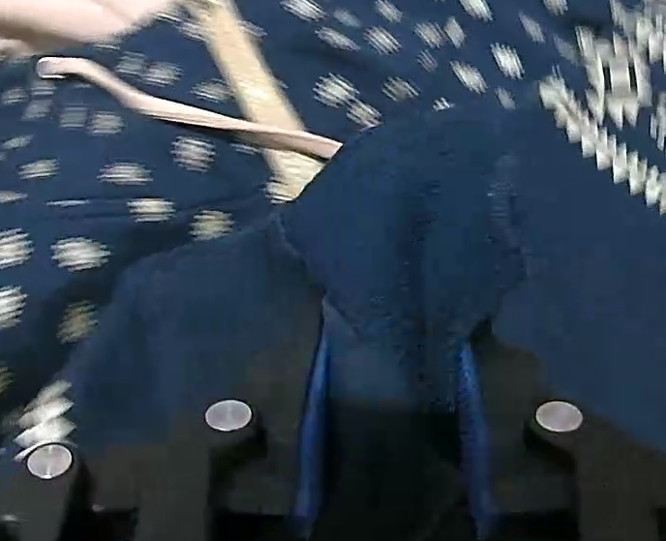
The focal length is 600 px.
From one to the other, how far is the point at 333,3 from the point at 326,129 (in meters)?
0.060

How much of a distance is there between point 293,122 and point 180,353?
9.6 cm

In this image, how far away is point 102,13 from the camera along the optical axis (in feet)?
0.730

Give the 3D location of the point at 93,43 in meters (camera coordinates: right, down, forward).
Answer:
(-0.102, -0.090, 0.221)

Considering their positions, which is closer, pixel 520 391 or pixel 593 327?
pixel 520 391

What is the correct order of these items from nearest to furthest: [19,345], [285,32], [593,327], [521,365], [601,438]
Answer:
[601,438], [521,365], [19,345], [593,327], [285,32]

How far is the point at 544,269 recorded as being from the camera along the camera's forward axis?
0.594ft

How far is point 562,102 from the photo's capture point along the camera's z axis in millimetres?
205

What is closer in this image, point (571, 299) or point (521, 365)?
point (521, 365)

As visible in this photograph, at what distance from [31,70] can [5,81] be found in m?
0.019

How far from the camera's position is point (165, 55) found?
21.2 centimetres

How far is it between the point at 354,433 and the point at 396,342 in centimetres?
1.8

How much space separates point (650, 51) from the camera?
21.1cm

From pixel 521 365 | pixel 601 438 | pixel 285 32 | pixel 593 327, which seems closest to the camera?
pixel 601 438

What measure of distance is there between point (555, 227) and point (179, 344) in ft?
0.405

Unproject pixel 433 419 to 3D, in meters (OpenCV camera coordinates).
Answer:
(0.017, 0.026, 0.101)

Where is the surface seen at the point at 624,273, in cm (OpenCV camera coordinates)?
(9.9, 0.4, 18.7)

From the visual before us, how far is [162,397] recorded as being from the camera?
0.148 metres

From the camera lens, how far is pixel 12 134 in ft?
0.682

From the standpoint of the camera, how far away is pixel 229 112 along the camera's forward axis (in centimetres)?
20.5

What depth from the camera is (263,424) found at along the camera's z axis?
8.3cm

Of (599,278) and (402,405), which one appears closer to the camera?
(402,405)

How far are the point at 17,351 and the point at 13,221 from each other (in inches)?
1.61
